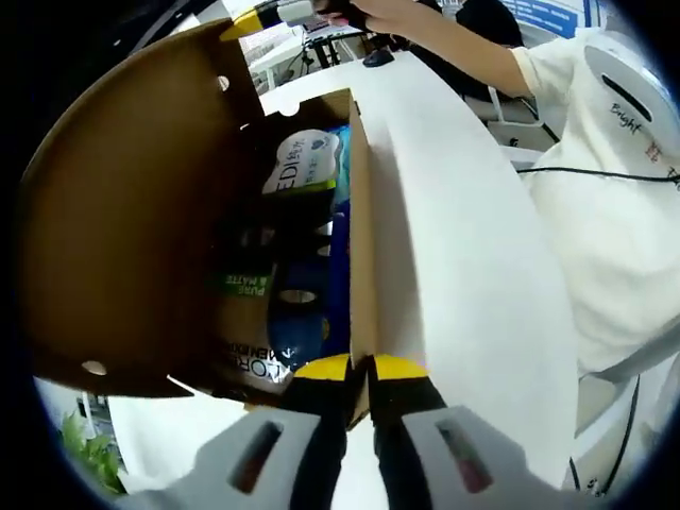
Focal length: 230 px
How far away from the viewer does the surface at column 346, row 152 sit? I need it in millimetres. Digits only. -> 199
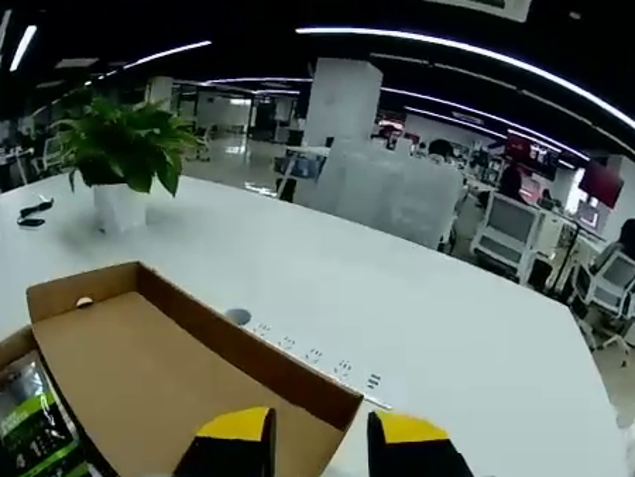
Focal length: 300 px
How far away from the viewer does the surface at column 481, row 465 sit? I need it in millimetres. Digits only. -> 225
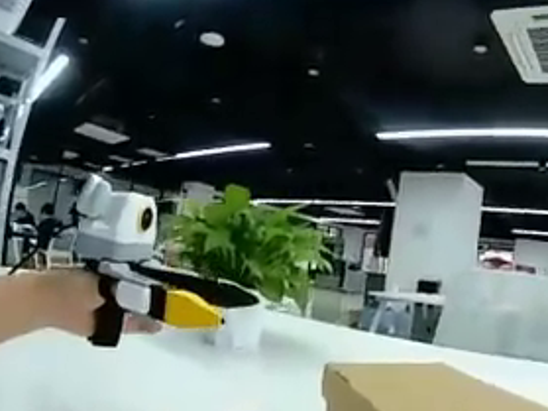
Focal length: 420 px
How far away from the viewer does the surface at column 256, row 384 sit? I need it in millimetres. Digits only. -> 610
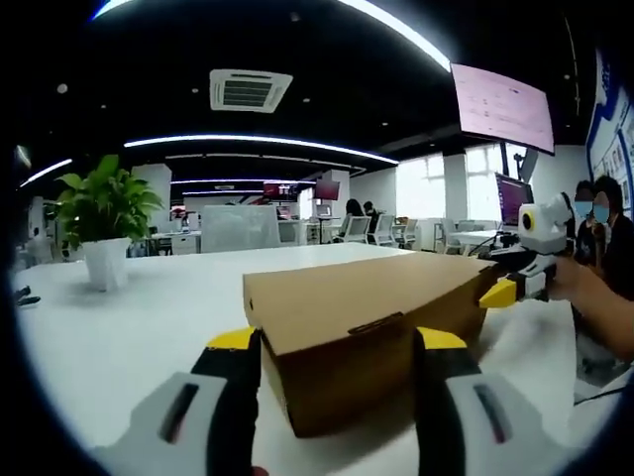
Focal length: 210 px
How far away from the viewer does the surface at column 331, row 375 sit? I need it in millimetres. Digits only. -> 93
